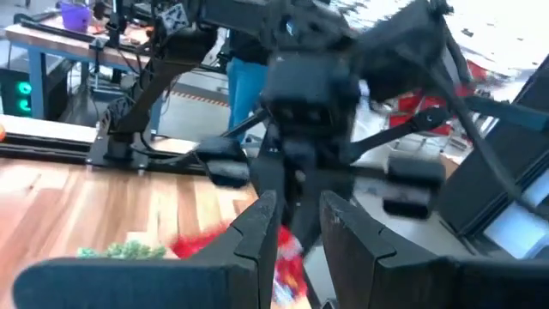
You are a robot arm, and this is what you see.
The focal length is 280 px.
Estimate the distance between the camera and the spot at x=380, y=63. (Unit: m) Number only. 0.21
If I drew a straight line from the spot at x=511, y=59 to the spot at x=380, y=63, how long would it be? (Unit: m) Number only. 4.89
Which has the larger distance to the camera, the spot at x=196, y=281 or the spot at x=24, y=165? spot at x=24, y=165
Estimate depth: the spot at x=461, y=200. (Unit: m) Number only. 2.81
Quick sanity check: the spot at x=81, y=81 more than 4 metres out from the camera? No.
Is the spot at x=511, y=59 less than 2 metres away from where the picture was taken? No.
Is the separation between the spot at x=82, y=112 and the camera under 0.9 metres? No.
